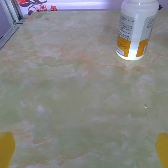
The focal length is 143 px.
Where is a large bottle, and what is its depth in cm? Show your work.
Position in the image: (136, 28)
Opposite edges: (118, 26), (151, 30)
Size in pixels = √((151 − 118)² + (30 − 26)²) = 33 px
Actual size ≈ 4.7 cm
Distance = focal length × actual size / size in pixels = 143 × 4.7 / 33 = 20.4 cm
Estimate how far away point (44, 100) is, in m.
0.204
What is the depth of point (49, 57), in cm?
26.6
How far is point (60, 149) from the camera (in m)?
0.158
